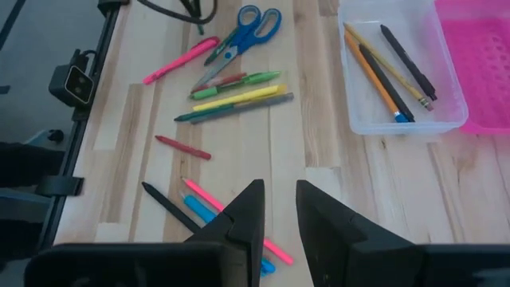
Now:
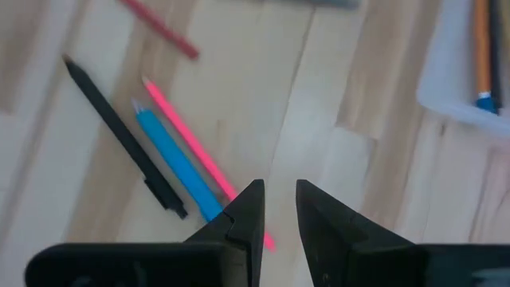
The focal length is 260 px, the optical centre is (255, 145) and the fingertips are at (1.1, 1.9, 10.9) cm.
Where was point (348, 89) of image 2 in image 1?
[306, 144]
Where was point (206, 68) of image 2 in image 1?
[217, 161]
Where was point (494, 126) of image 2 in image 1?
[418, 129]
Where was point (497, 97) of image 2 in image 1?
[406, 111]
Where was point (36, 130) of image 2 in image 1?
[132, 227]
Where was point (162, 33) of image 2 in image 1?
[188, 152]
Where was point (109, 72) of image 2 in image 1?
[165, 182]
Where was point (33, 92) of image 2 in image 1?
[128, 207]
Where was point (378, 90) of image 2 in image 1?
[325, 137]
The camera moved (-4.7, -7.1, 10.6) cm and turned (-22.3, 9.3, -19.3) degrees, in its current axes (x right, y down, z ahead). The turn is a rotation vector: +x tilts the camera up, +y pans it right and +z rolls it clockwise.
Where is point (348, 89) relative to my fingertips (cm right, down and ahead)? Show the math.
Same point in image 1: (306, 144)
Lens distortion: small
Without the rotation = (306, 144) rotated by (22.3, -9.3, 19.3) degrees = (280, 51)
Shift in x = 280 - 348 = -68 px
Pixels from centre = 280 - 255 = 25 px
Depth = (focal length * move right - pixels from centre * move ahead) / shift = (260 * (-4.7) - 25 * 10.6) / (-68) = (-1222 - 265) / (-68) = -1487 / (-68) = 21.9 cm
Right of the camera = (x - centre x) * depth / focal length = (348 - 255) * 21.9 / 260 = 7.8 cm
Down from the camera = (y - centre y) * depth / focal length = (89 - 145) * 21.9 / 260 = -4.7 cm
Offset = (right, down, depth) - fingertips = (7.8, -4.7, 21.9) - (1.1, 1.9, 10.9) = (6.7, -6.6, 11.0) cm
Between the fingers? no
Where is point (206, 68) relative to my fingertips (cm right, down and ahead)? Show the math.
Same point in image 1: (217, 161)
Lens distortion: small
Without the rotation = (217, 161) rotated by (22.3, -9.3, 19.3) degrees = (183, 34)
Shift in y = 34 - 68 = -34 px
Pixels from centre = 34 - 145 = -111 px
Depth = (focal length * move down - pixels from centre * move ahead) / shift = (260 * (-7.1) - (-111) * 10.6) / (-34) = (-1846 - (-1176.6)) / (-34) = -669.4 / (-34) = 19.7 cm
Right of the camera = (x - centre x) * depth / focal length = (206 - 255) * 19.7 / 260 = -3.7 cm
Down from the camera = (y - centre y) * depth / focal length = (68 - 145) * 19.7 / 260 = -5.8 cm
Offset = (right, down, depth) - fingertips = (-3.7, -5.8, 19.7) - (1.1, 1.9, 10.9) = (-4.8, -7.7, 8.8) cm
Between the fingers? no
